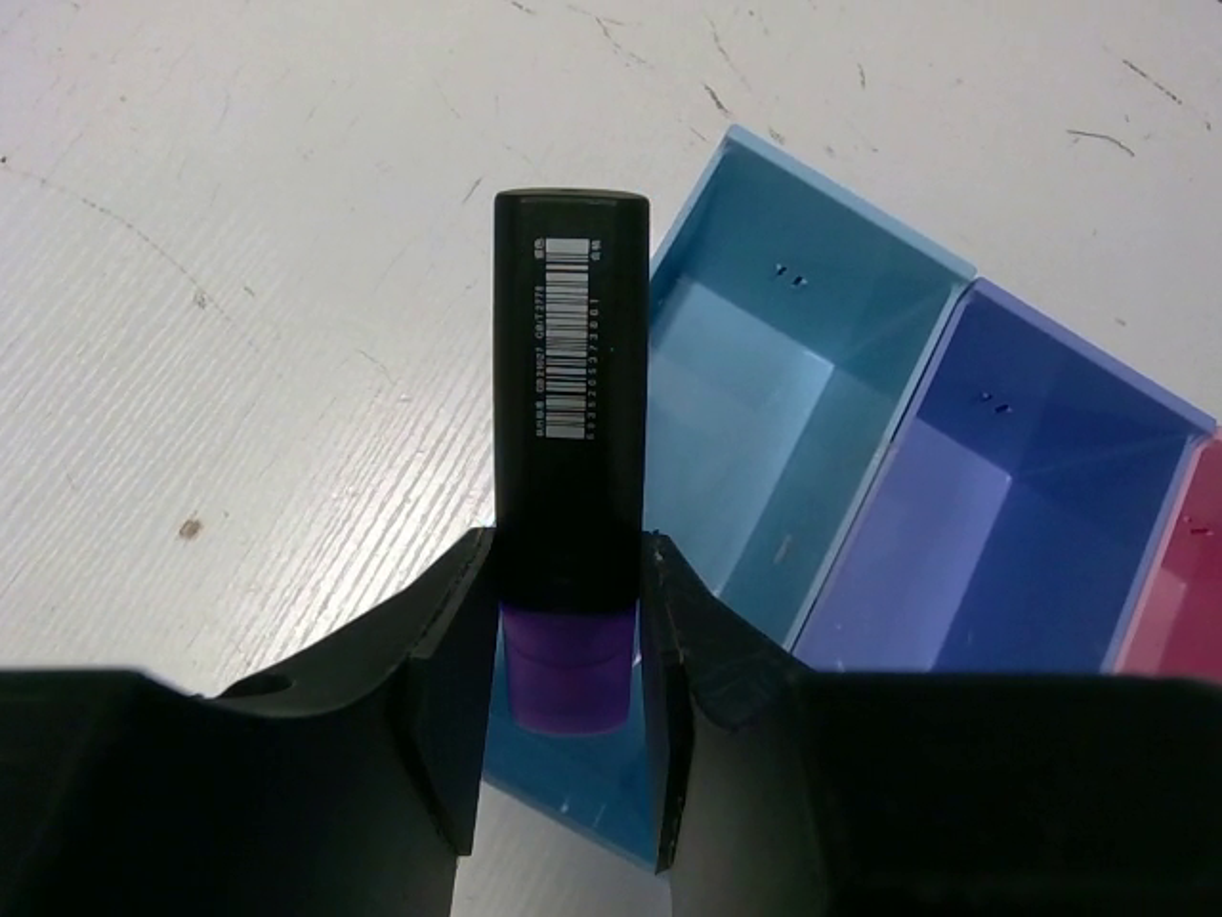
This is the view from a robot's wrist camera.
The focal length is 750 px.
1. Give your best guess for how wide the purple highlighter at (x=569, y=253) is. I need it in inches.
roughly 1.0 inches
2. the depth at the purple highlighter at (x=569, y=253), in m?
roughly 0.121 meters
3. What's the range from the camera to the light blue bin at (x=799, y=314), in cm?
roughly 24.4 centimeters
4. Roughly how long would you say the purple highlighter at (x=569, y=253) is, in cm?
roughly 9.8 centimeters
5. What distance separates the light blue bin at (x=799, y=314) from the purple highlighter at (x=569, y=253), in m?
roughly 0.142 meters
